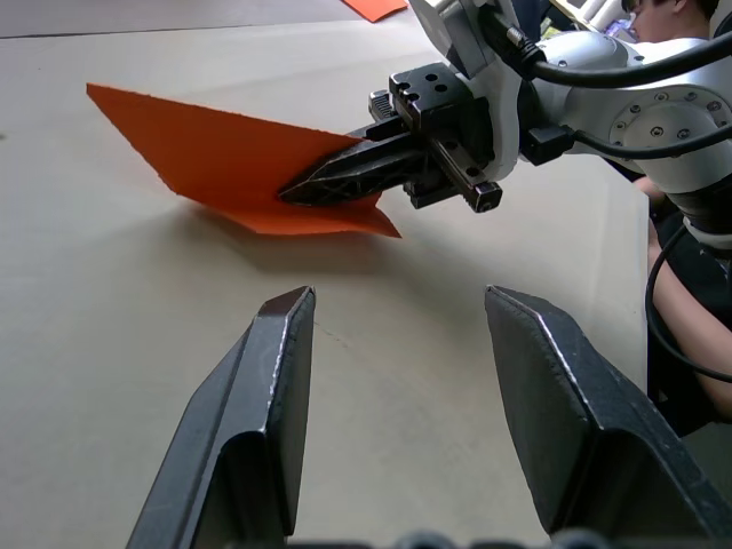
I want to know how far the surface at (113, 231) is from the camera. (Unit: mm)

189 millimeters, roughly.

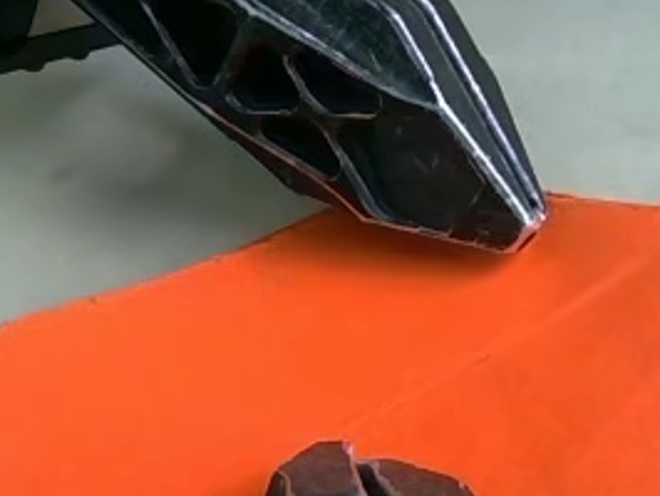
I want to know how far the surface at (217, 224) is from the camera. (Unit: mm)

139 millimeters, roughly.

